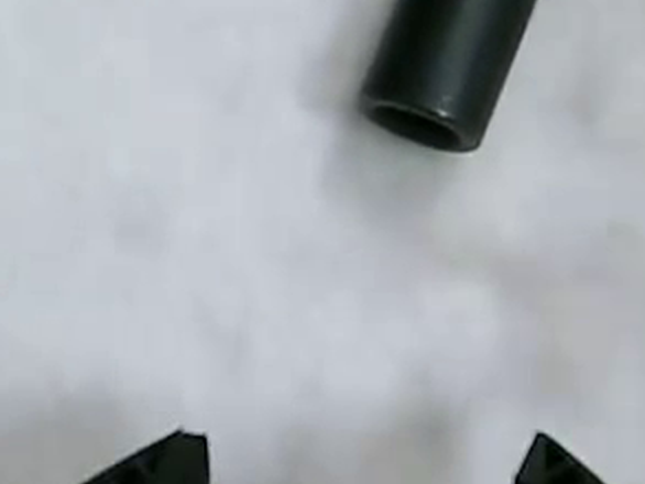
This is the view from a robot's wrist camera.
Kindly provide the distance between pixel x=133, y=161 and pixel x=531, y=84. [centimeters] Number only.
6.0
How much distance separates the camera from pixel x=47, y=390, in centimeters? Number only.
14.6
Checking: how far is pixel x=362, y=460 from my camera right now, in centimeters? Number only.
14.0
Could you estimate how far pixel x=117, y=229 is from the camera, in centimeters? Number only.
15.0
Estimate how far from the lens pixel x=117, y=291 is. [centimeters] Number only.
14.8
What's the depth of pixel x=531, y=84 in this frame, in centimeters? Number only.
14.9
Report the depth value at pixel x=241, y=229. [centimeters] Number only.
14.8
